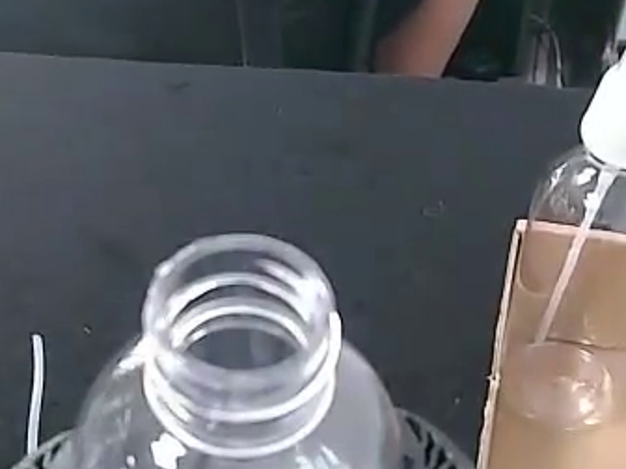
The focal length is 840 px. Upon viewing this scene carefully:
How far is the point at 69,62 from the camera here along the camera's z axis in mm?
414

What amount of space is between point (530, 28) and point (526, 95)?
849mm

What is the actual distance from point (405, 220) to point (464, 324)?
53mm

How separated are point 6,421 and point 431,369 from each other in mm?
143

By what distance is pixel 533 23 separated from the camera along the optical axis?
1.18 m

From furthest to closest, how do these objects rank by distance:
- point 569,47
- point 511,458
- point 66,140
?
point 569,47 → point 66,140 → point 511,458

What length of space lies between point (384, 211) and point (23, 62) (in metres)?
0.20

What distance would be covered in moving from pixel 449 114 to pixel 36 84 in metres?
0.20

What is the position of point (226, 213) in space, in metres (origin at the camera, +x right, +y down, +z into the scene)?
(-0.035, -0.009, 0.338)

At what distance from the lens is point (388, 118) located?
1.220 feet

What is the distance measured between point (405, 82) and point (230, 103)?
7.9 centimetres

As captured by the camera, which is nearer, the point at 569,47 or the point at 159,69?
the point at 159,69

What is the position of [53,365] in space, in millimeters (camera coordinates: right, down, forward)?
(-91, 46, 290)

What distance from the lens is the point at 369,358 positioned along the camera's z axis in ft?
0.94

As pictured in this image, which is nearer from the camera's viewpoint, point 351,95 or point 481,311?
point 481,311

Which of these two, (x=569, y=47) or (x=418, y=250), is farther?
(x=569, y=47)

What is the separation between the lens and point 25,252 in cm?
32.9

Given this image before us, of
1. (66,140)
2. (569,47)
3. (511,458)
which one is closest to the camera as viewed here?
(511,458)

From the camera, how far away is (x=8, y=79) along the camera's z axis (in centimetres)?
41.0

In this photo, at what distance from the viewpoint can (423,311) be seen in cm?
29.9

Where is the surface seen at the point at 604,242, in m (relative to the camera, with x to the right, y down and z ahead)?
(0.077, 0.002, 0.228)

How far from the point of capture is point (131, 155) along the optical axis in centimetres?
36.6

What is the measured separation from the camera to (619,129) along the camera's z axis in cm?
20.8
